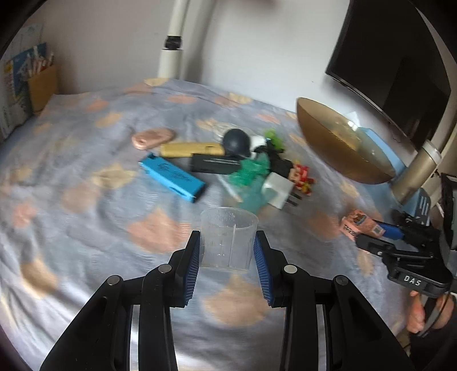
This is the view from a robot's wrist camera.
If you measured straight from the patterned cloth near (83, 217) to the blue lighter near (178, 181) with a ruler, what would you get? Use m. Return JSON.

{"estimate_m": 0.109}

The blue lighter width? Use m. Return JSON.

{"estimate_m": 0.025}

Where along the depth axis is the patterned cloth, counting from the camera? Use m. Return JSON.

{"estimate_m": 0.129}

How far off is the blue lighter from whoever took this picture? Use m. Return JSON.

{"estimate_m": 0.174}

